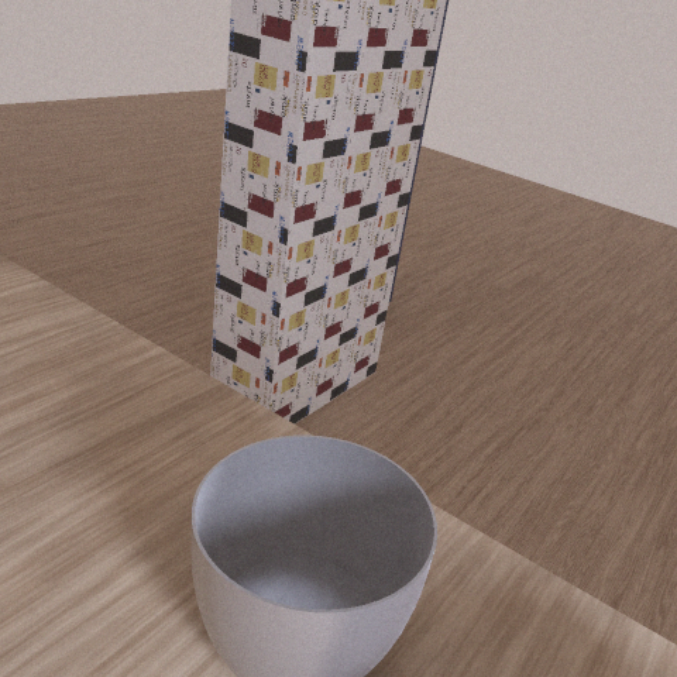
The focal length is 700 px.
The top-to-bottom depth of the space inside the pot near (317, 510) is 3.3 inches.
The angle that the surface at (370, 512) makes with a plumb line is 8 degrees.
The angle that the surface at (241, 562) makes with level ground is 68 degrees.
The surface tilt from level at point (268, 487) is 84 degrees.
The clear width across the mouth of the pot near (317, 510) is 4.8 inches.
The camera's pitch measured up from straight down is 61 degrees.
